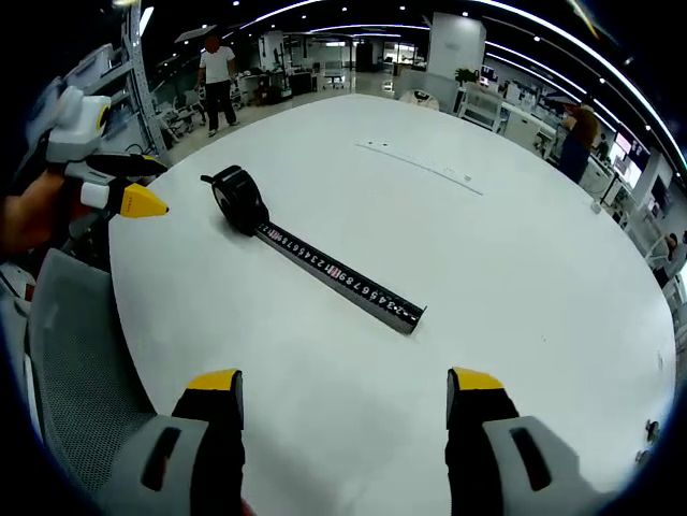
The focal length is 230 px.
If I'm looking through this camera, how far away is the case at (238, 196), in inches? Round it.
10in
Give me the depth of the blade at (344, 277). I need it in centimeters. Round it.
24cm
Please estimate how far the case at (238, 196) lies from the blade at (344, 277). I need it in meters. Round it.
0.17m
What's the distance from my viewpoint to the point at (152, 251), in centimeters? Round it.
28cm
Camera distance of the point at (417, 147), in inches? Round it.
19in
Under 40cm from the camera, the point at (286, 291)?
Yes
